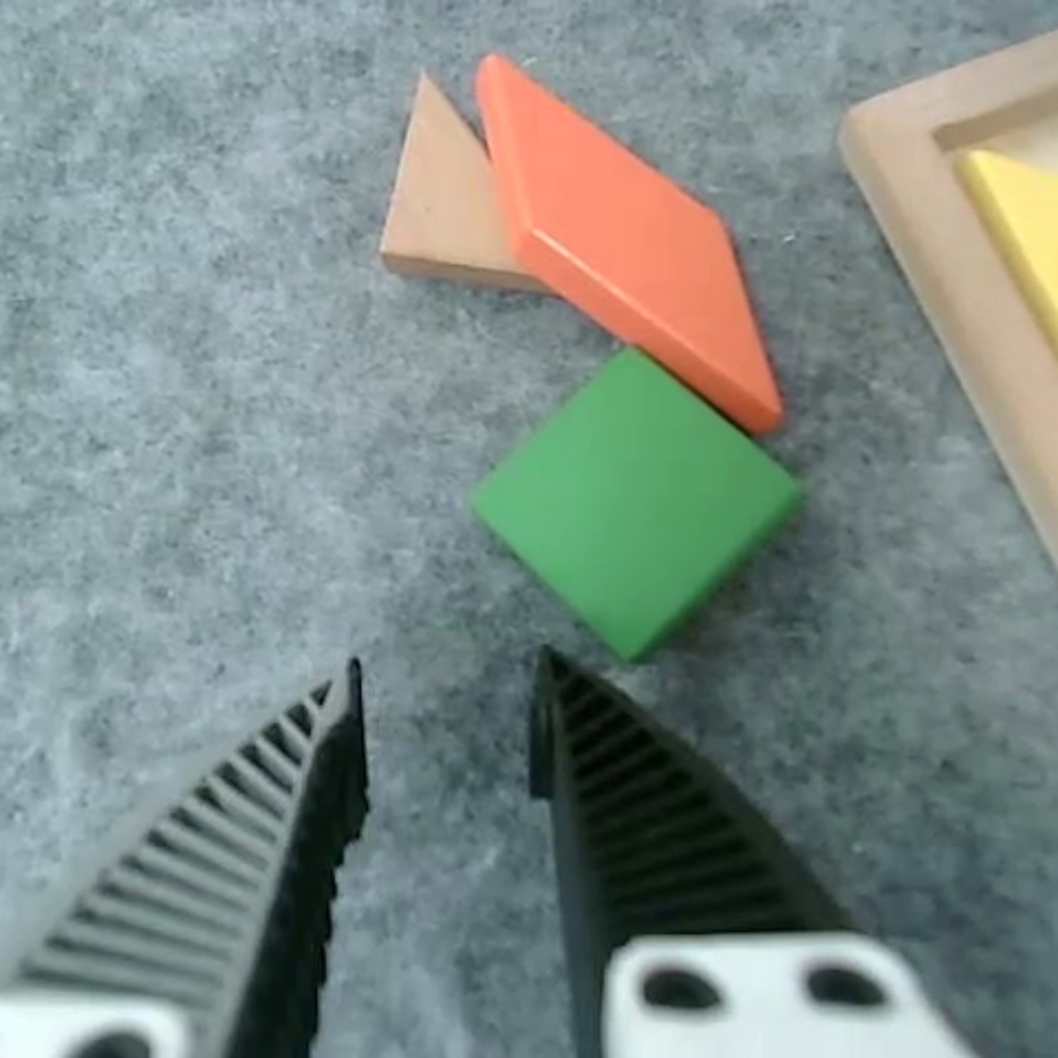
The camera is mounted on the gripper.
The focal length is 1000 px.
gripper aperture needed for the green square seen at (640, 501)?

My estimate is 3.4cm.

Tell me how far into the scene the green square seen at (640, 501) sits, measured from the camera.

Close to 13.9cm.

